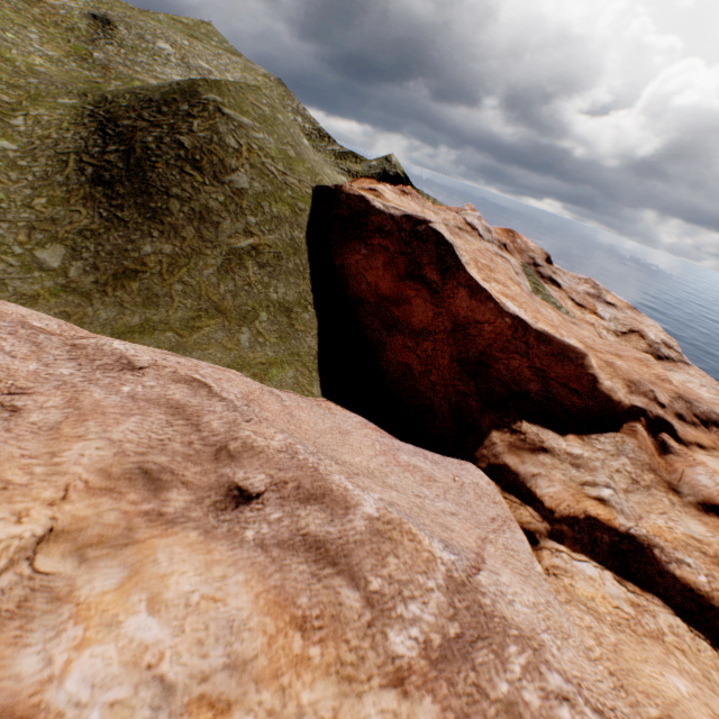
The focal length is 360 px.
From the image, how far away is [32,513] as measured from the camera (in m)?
9.48

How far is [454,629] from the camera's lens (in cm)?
959

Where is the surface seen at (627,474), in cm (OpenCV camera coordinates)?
(1514, 651, 2031)

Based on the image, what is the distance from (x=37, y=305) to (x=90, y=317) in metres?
2.08

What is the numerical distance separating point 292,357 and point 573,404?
17.6 m

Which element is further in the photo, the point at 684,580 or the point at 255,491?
the point at 684,580

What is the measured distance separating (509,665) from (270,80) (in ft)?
238

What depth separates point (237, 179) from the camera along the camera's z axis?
2233cm

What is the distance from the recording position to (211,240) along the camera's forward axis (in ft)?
66.9

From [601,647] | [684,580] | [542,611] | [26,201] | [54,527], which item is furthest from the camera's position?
[26,201]

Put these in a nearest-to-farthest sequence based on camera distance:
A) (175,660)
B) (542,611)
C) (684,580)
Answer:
(175,660), (542,611), (684,580)

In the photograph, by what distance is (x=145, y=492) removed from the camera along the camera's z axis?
10.9 m

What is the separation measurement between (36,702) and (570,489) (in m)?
20.9

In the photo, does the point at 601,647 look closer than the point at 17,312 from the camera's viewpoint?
Yes

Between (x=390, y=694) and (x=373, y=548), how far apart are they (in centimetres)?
323

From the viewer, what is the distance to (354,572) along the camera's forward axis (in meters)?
10.2

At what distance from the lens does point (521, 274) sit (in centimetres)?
3328

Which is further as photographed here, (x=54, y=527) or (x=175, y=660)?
(x=54, y=527)

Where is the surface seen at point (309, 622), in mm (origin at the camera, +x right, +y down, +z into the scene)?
(-1289, 6790, 9266)

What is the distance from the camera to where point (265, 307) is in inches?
812

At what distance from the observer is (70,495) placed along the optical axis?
10.2 m

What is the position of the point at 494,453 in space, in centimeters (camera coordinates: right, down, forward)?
(751, 521, 1995)

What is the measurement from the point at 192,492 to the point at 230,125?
23007mm
